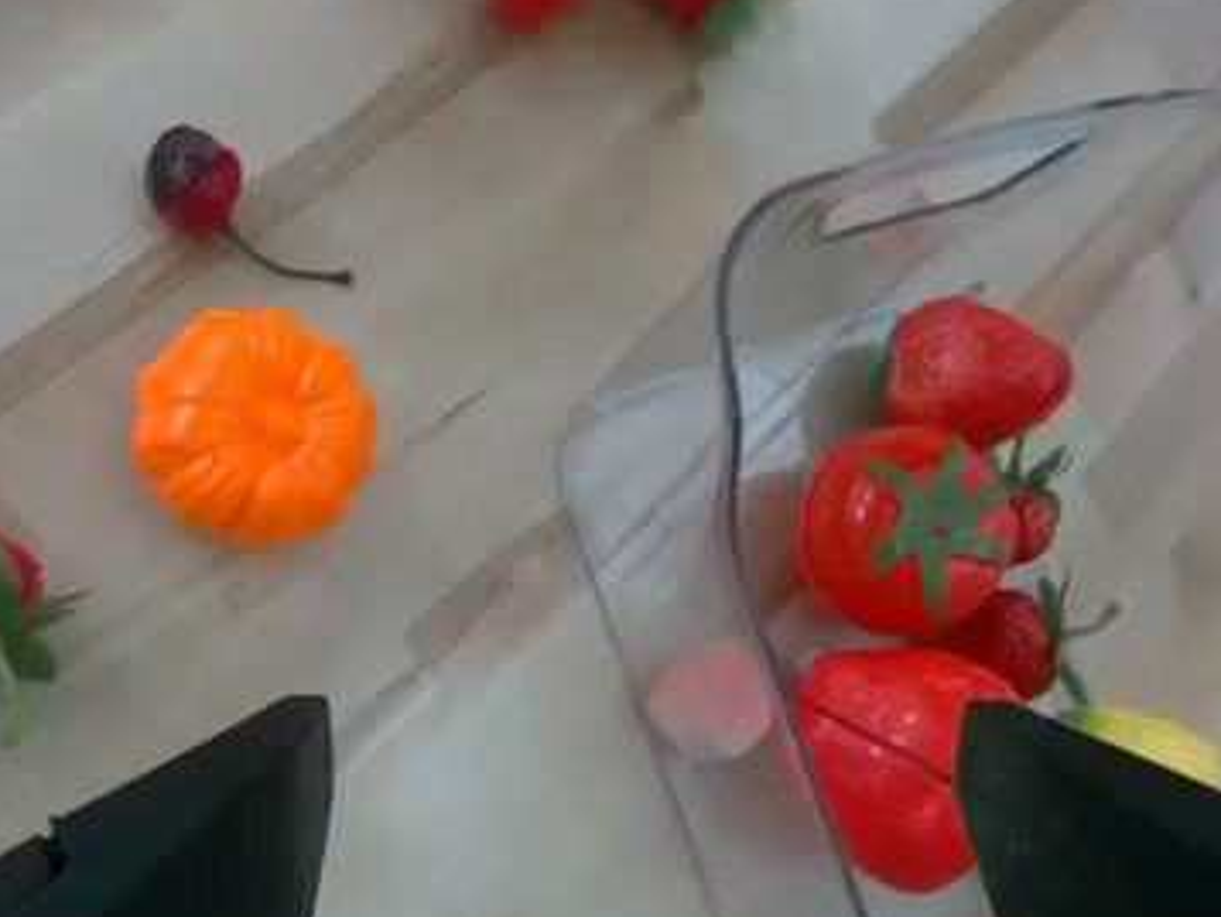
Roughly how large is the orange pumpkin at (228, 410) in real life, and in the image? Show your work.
Real span ≈ 4.9 cm
Opposite edges: (155, 362), (354, 495)
Span in pixels = √((354 - 155)² + (495 - 362)²) = 239 px
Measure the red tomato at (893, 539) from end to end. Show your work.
Real span ≈ 5.4 cm
Opposite edges: (827, 605), (980, 453)
Span in pixels = √((980 - 827)² + (605 - 453)²) = 216 px
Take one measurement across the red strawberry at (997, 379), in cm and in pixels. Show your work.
Real span ≈ 4.8 cm
Opposite edges: (891, 347), (1061, 399)
Span in pixels = √((1061 - 891)² + (399 - 347)²) = 178 px
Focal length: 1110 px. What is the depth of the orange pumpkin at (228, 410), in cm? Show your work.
Distance = focal length · real span / span in pixels = 1110 · 4.9 / 239 = 22.8 cm
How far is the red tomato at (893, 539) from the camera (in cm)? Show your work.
Distance = focal length · real span / span in pixels = 1110 · 5.4 / 216 = 27.8 cm
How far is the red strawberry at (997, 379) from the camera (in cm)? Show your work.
Distance = focal length · real span / span in pixels = 1110 · 4.8 / 178 = 29.9 cm
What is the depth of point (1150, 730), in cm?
30.0
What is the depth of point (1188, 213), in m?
0.396
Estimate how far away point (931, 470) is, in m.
0.276
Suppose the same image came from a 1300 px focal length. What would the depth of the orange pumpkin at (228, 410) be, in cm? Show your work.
Distance = focal length · real span / span in pixels = 1300 · 4.9 / 239 = 26.7 cm
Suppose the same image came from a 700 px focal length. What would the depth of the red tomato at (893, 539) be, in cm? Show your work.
Distance = focal length · real span / span in pixels = 700 · 5.4 / 216 = 17.5 cm
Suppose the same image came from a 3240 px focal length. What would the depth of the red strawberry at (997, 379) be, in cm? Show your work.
Distance = focal length · real span / span in pixels = 3240 · 4.8 / 178 = 87.4 cm
